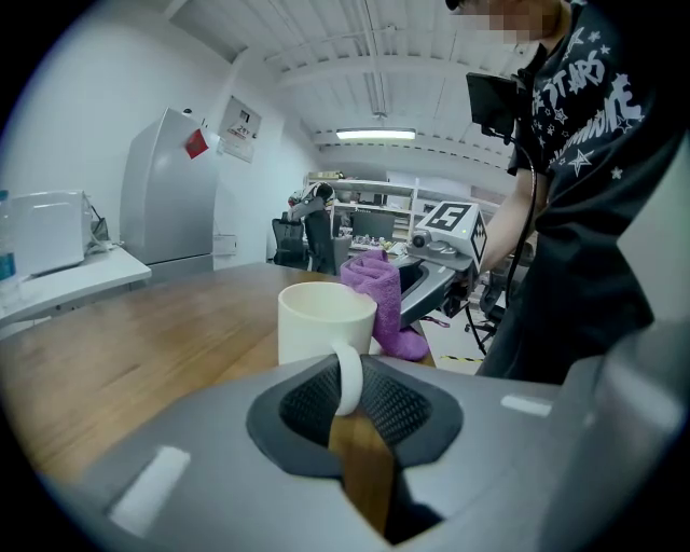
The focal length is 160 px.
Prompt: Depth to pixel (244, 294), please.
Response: 0.33 m

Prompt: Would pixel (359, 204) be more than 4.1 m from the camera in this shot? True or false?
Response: False

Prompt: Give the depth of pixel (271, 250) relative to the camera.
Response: 2.30 m

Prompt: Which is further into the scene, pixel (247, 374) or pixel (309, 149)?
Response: Pixel (309, 149)

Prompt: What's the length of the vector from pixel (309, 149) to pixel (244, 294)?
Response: 3.49 m

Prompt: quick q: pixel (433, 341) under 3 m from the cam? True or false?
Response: True

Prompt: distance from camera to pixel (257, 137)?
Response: 1.40 m

